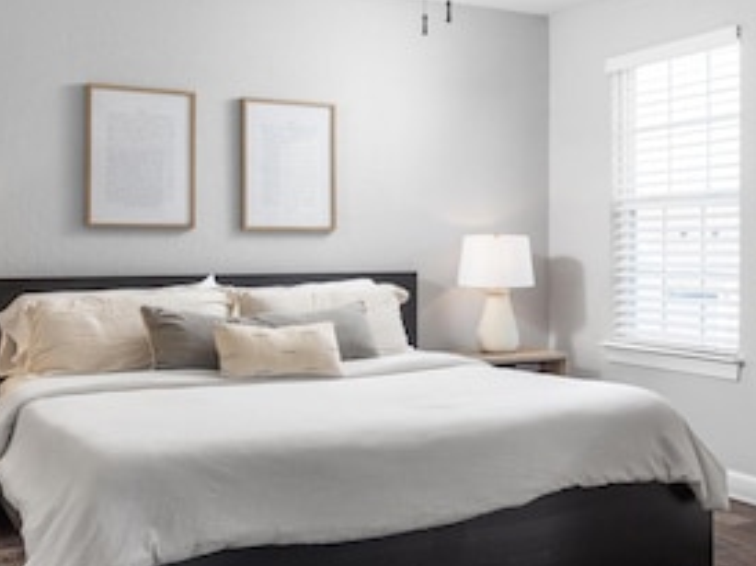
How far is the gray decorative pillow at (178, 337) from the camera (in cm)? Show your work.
Endpoints: (141, 318), (225, 318)
True size ≈ 33.8 cm
Size in the image = 225 - 141 = 84 px
Focal length ≈ 1010 px
Distance from the camera = focal length × true size / size in the image = 1010 × 33.8 / 84 = 406.4 cm
